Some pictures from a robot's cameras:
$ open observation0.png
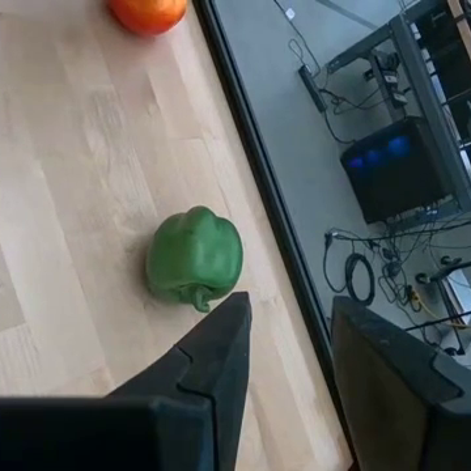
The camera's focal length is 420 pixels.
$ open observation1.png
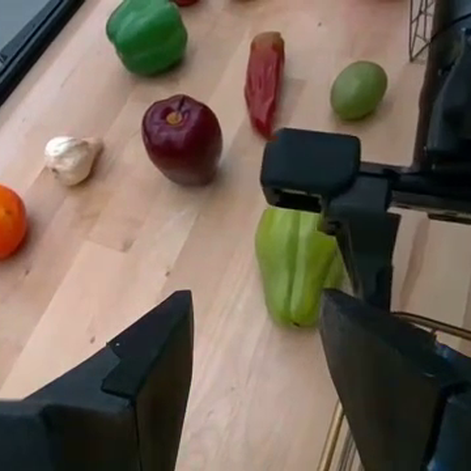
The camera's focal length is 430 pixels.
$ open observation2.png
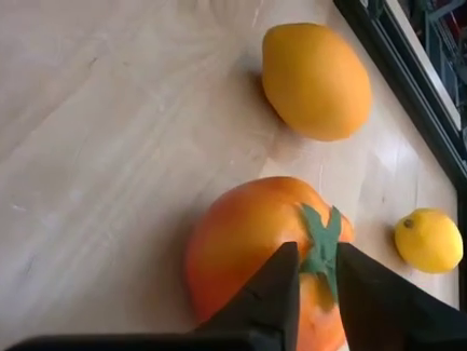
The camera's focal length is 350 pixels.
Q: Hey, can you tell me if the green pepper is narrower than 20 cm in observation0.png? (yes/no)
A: yes
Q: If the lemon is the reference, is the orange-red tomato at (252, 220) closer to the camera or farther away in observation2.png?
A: closer
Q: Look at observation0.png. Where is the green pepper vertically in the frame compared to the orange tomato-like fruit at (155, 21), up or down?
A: down
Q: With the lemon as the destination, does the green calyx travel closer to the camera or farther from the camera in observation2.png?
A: farther
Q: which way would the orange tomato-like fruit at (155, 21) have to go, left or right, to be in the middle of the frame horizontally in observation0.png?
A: right
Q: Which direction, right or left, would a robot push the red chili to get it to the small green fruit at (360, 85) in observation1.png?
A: right
